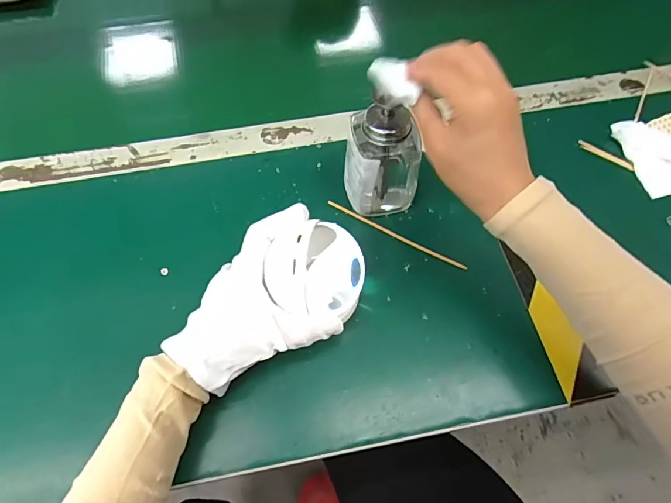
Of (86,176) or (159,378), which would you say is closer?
(159,378)

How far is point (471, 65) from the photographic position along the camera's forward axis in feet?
0.909

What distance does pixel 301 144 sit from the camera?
0.465 metres

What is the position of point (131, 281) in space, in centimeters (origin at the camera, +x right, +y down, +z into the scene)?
(-18.4, 2.7, 38.6)

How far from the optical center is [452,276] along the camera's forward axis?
380 millimetres

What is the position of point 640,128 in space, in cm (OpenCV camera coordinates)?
(32.2, -13.0, 45.1)

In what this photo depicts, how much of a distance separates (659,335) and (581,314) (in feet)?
0.136

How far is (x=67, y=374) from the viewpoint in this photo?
0.347 metres

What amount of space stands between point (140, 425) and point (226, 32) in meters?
1.172

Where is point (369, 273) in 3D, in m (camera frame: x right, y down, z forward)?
(0.030, 0.019, 0.377)

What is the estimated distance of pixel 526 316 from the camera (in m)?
0.359

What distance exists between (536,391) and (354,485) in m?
0.286

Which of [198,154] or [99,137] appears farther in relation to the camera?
[99,137]

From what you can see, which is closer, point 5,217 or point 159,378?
point 159,378

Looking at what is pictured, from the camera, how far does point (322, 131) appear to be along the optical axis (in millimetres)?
472

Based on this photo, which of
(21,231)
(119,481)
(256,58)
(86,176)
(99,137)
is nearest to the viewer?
(119,481)

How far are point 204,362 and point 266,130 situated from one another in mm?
282

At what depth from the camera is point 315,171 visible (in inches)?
17.37

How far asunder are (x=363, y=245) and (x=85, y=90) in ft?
2.843

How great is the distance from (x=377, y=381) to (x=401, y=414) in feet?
0.101

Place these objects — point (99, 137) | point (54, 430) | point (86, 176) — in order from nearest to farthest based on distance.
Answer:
point (54, 430)
point (86, 176)
point (99, 137)

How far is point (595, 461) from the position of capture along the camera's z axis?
99.5 cm

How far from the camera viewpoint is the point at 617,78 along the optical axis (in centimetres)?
51.7
